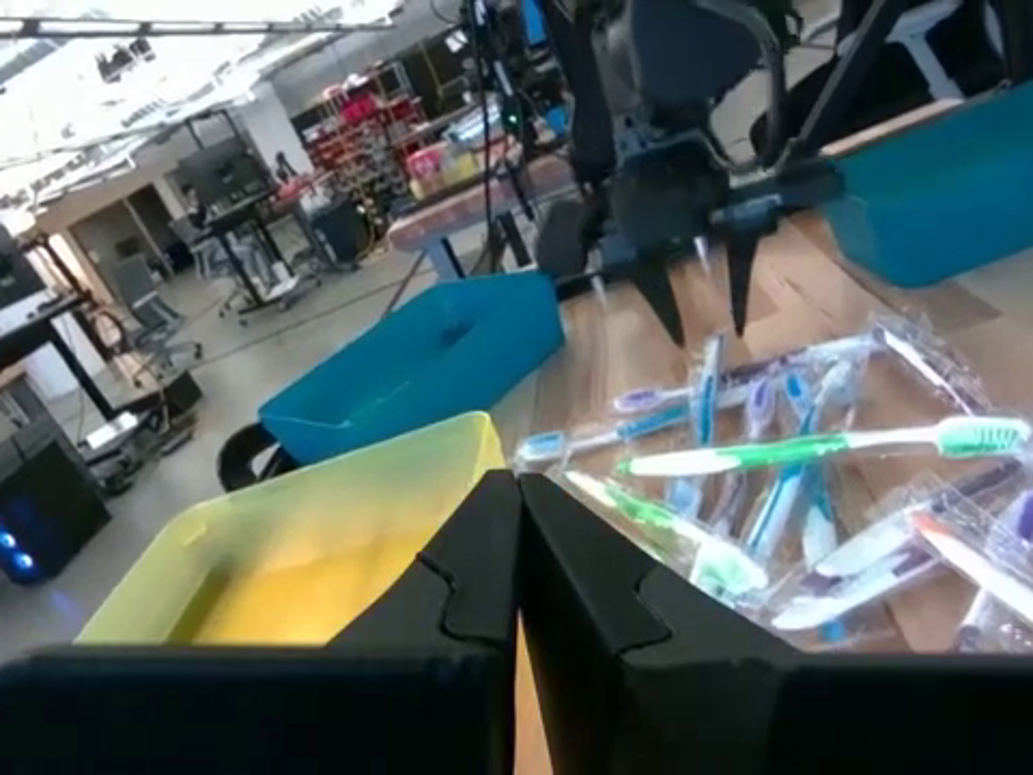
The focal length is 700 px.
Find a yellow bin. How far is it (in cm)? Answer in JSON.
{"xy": [257, 573], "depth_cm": 52.9}
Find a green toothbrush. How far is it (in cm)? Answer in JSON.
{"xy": [965, 438], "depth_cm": 30.8}
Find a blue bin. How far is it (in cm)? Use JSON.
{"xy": [1019, 171], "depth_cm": 43.9}
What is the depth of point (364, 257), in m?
6.138
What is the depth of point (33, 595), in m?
3.183
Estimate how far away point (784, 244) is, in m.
0.653
